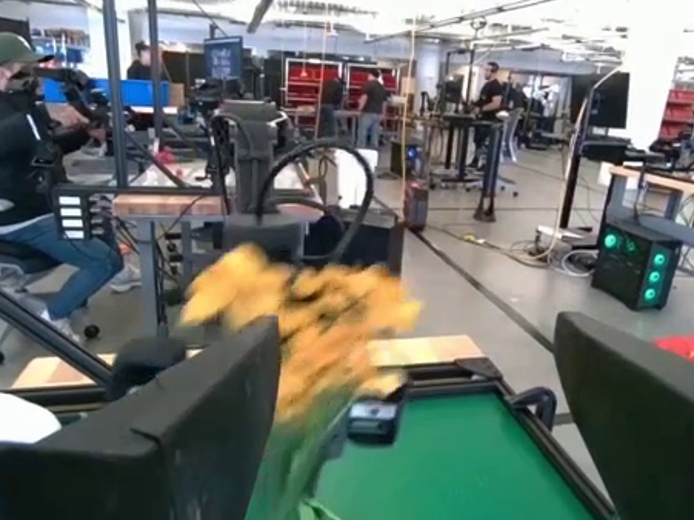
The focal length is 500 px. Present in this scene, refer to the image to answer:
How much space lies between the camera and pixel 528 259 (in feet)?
12.979

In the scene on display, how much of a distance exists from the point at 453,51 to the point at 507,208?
172.1 centimetres

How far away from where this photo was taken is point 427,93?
16.817 ft

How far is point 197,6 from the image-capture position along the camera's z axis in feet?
14.895

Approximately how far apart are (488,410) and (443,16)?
4.994m

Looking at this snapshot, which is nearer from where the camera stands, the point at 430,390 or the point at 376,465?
the point at 376,465

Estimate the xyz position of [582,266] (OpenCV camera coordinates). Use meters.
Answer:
(1.858, 0.055, 3.838)

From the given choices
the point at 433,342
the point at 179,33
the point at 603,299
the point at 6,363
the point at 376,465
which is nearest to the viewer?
the point at 376,465

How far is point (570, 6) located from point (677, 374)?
5.657 metres

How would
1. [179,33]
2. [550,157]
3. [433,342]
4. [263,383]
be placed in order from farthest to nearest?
1. [550,157]
2. [179,33]
3. [433,342]
4. [263,383]

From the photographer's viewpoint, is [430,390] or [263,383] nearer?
[263,383]

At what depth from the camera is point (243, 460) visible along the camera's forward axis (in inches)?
3.34

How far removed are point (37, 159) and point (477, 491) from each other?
2128 millimetres

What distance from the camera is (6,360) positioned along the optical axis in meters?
2.230

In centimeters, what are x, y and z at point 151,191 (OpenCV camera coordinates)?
(-77.5, -27.3, 200.1)

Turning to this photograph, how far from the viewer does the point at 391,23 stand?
4.870 meters

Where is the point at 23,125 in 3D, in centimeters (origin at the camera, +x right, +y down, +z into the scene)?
(-131.1, -54.7, 204.7)

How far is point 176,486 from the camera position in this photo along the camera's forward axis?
0.208ft

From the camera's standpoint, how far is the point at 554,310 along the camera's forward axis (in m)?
3.108

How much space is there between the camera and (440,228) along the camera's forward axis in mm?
4726

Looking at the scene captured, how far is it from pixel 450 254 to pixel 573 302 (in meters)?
1.068

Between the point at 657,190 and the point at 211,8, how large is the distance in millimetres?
4055
